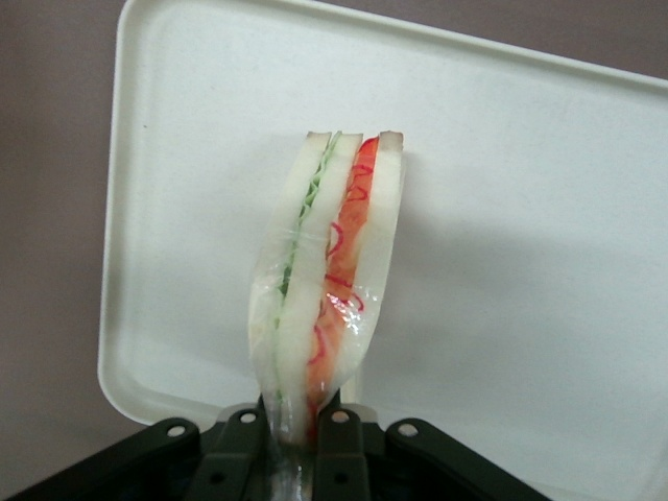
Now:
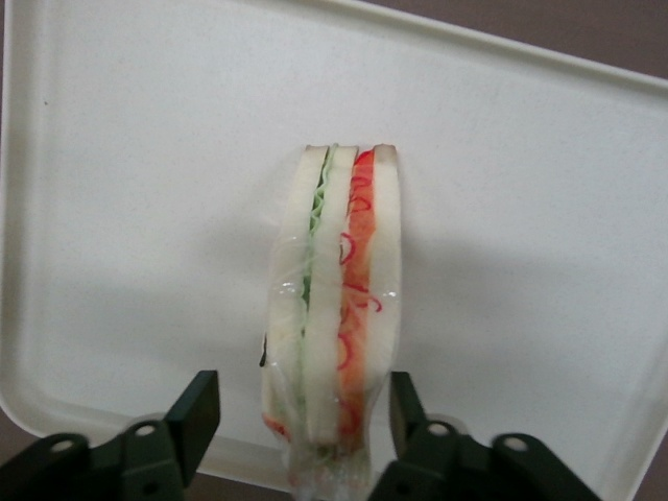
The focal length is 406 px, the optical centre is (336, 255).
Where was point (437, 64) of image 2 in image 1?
[509, 84]
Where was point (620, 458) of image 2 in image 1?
out of view
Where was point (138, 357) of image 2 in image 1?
[222, 353]
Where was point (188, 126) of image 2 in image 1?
[272, 145]
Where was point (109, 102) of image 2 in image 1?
[200, 124]
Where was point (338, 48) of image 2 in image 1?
[415, 71]
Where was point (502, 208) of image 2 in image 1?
[567, 219]
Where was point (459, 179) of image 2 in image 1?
[526, 191]
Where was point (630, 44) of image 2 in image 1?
out of view
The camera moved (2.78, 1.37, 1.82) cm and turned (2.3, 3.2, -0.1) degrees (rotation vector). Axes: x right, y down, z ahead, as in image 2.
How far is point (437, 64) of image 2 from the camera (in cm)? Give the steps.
Same point in image 1: (509, 84)
Lens distortion: small
Corrected for the turn = (509, 84) rotated by (-2.3, -3.2, 0.1) degrees = (481, 107)
Parallax in x = 481 - 437 = 44 px
Pixels from centre = 481 - 336 = 145 px
Depth = (focal length * move right - pixels from centre * move ahead) / parallax = (406 * 2.78 - 145 * 1.82) / 44 = (1128.68 - 263.9) / 44 = 864.78 / 44 = 19.7 cm
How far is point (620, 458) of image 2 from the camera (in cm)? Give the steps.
Same point in image 1: out of view, so can't triangulate
Depth by eye ~ 24.1 cm
